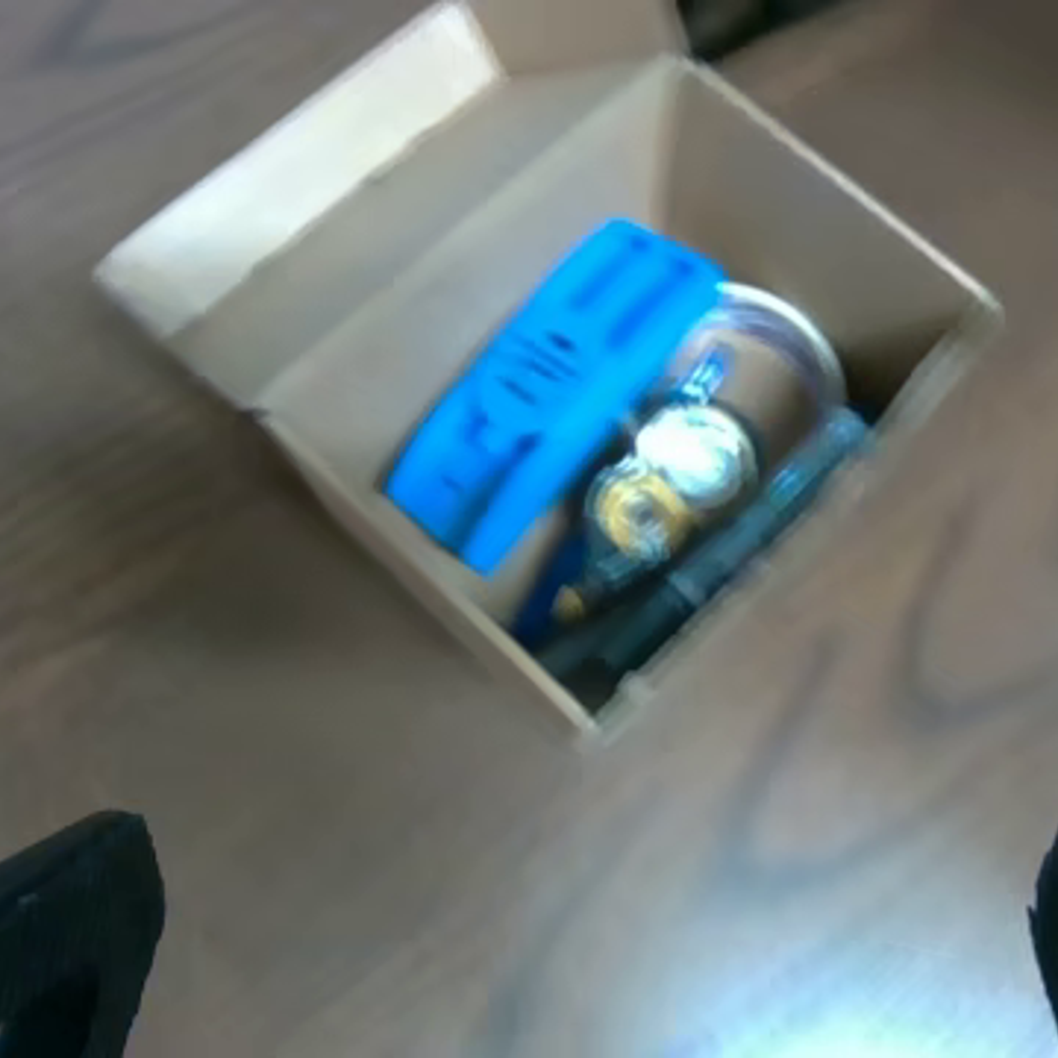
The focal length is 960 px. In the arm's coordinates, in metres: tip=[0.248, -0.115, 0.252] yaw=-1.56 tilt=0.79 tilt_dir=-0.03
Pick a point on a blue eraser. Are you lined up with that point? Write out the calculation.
Blue eraser: pixel (512, 436)
Where the gripper would land if lowered straight down: (556, 861)
Error right in the picture ≈ -0.019 m
Error up in the picture ≈ 0.149 m
Picture right, in the arm's axes = (cos(yaw), sin(yaw)) = (cos(-1.56), sin(-1.56)) = (0.011, -1.000)
Picture up, in the arm's axes = (-sin(yaw), cos(yaw)) = (1.000, 0.011)
Move = error right × picture right + error up × picture up = -0.019 × (0.011, -1.000) + 0.149 × (1.000, 0.011) = (0.149, 0.021) m
Target = tip + move = (0.248, -0.115) + (0.149, 0.021) = (0.397, -0.094) m
Distance to move = √(0.149² + 0.021²) = 0.150 m
Lined up (within 0.02 m)? 0.150 ≥ 0.02, so no
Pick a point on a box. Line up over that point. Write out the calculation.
Box: pixel (527, 121)
Where the gripper would land if lowered straight down: (556, 861)
Error right in the picture ≈ -0.016 m
Error up in the picture ≈ 0.272 m
Picture right, in the arm's axes = (cos(yaw), sin(yaw)) = (cos(-1.56), sin(-1.56)) = (0.011, -1.000)
Picture up, in the arm's axes = (-sin(yaw), cos(yaw)) = (1.000, 0.011)
Move = error right × picture right + error up × picture up = -0.016 × (0.011, -1.000) + 0.272 × (1.000, 0.011) = (0.272, 0.019) m
Target = tip + move = (0.248, -0.115) + (0.272, 0.019) = (0.520, -0.096) m
Distance to move = √(0.272² + 0.019²) = 0.273 m
Lined up already (within 0.02 m)? 0.273 ≥ 0.02, so no
